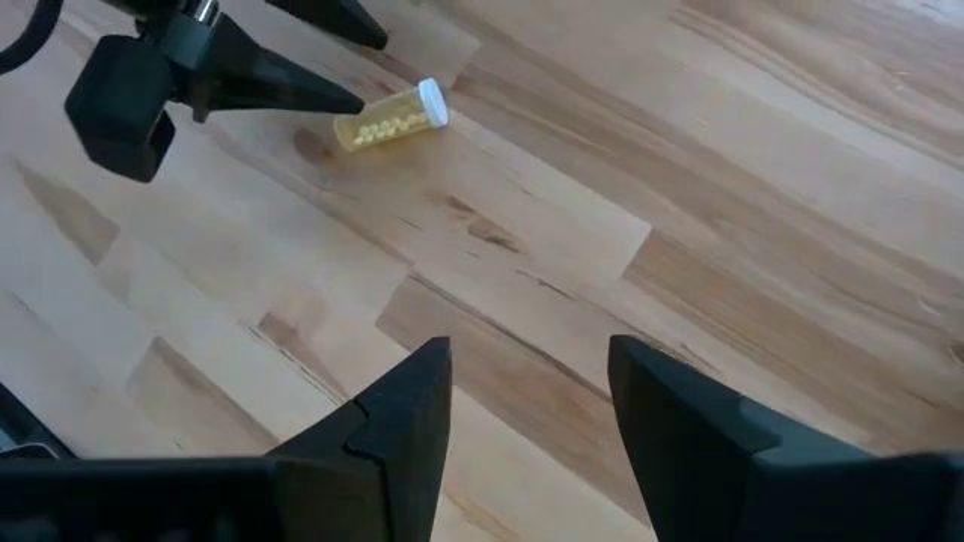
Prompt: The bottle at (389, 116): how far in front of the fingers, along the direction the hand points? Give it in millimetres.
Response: 214 millimetres ahead.

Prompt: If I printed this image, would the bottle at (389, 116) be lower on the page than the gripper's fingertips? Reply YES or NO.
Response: NO.

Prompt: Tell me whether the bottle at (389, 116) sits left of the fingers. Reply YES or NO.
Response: YES

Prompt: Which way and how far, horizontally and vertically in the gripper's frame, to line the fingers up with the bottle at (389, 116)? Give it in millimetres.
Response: Go 73 millimetres left and 40 millimetres up.

